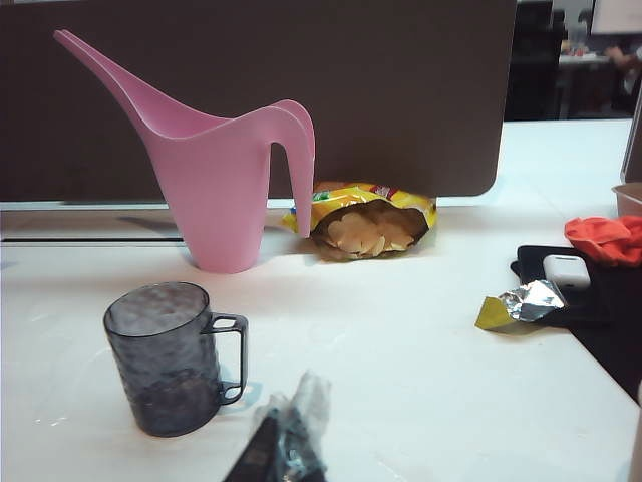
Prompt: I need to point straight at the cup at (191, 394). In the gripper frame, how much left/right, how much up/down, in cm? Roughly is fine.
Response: left 10, down 20

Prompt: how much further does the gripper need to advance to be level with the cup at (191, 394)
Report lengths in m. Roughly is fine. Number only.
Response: 0.17

